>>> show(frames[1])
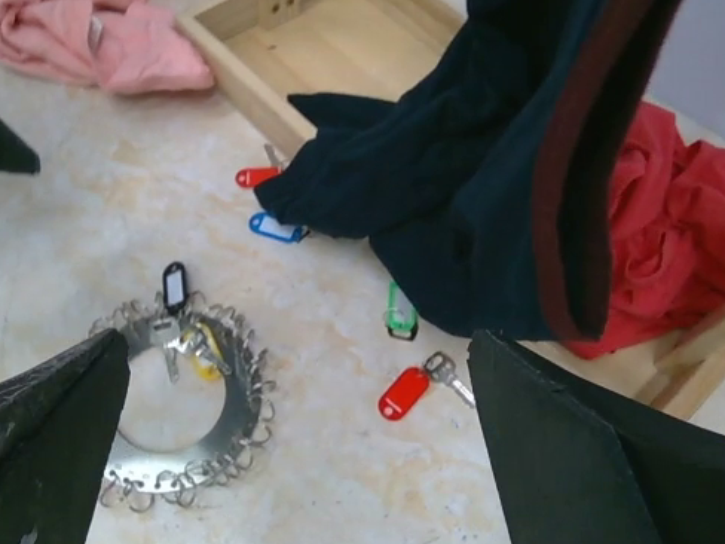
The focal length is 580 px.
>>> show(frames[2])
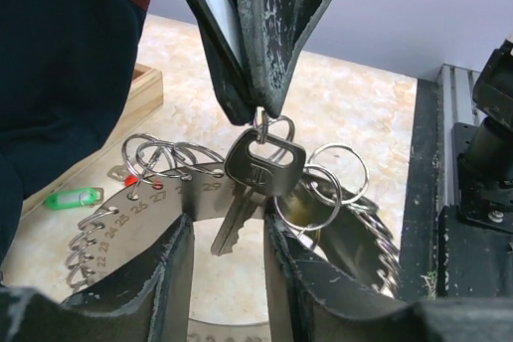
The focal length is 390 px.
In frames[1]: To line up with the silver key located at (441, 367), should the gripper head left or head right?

Right

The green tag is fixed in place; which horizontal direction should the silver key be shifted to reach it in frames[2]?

Left

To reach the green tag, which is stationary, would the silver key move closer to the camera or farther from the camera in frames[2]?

Farther

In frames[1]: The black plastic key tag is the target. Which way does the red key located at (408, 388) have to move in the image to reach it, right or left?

Left

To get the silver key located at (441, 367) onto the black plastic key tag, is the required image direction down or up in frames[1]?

Up

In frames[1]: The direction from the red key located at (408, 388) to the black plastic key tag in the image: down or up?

Up

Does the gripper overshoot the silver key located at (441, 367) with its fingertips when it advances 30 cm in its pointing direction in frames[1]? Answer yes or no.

Yes

